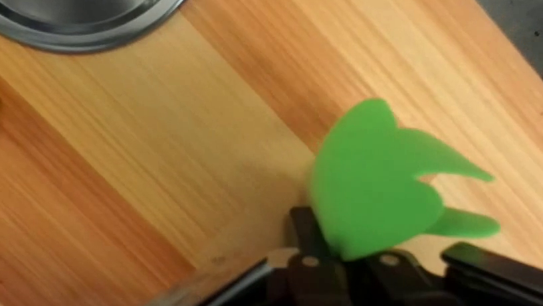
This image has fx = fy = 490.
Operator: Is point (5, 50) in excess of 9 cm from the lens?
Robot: Yes
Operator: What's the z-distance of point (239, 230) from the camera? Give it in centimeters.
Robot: 18.3 cm
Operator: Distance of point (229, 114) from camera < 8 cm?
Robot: No
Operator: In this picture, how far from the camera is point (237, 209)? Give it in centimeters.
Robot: 18.2 cm
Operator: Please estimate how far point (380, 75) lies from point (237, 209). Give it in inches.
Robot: 2.8 in
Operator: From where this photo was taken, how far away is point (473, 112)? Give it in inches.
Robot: 7.4 in
